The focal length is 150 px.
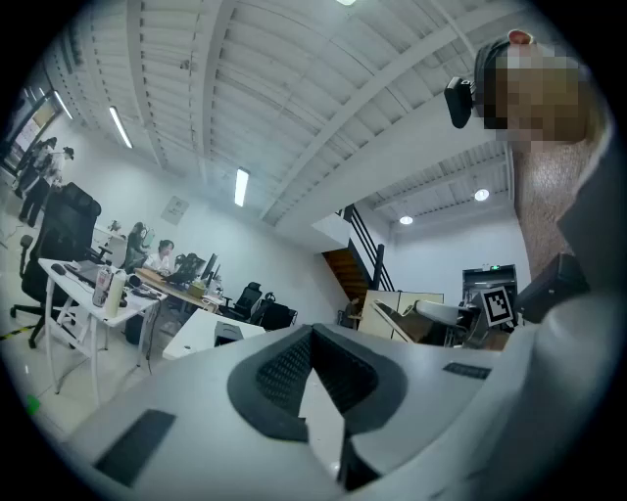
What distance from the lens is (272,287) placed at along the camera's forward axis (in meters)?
4.678

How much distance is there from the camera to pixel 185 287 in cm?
166.9

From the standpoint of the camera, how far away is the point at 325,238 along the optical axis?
4.102 meters

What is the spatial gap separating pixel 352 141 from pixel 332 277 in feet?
16.816

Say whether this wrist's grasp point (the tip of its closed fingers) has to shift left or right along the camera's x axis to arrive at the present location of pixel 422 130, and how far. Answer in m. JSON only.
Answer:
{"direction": "right", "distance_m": 1.117}

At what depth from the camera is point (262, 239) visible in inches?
185.37

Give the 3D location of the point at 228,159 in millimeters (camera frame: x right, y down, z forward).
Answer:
(-1973, -2034, 2774)

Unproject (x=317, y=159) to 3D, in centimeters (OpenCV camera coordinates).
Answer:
(3.5, -156.0, 234.4)

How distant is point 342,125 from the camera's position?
1.675 meters

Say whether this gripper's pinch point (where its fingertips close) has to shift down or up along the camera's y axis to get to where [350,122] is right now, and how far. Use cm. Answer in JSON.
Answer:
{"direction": "up", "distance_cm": 176.0}

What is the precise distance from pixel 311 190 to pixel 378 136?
1787 mm

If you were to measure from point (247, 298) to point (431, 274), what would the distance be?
24.413 ft

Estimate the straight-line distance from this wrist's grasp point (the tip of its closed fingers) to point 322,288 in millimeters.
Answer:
5909

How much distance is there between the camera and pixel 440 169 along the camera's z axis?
4.448 m

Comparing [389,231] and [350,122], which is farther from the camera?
[389,231]

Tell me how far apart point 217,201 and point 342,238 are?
12.963 feet

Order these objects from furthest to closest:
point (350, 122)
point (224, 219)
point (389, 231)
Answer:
point (389, 231) > point (224, 219) > point (350, 122)

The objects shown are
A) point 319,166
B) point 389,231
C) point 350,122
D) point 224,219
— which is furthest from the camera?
point 389,231

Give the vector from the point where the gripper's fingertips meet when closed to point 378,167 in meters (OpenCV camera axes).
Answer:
(0.806, -1.117, 1.589)

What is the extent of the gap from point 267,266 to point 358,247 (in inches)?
125.36

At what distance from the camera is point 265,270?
4.638m

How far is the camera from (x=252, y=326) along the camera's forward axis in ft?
4.514

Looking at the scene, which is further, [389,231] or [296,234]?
[389,231]

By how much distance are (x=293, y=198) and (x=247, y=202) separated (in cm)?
178.4

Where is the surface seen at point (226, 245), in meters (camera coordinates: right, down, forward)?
(-2.645, -0.130, 4.014)

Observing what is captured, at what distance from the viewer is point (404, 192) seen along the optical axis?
245.23 inches

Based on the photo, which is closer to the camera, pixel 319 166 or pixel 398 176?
pixel 398 176
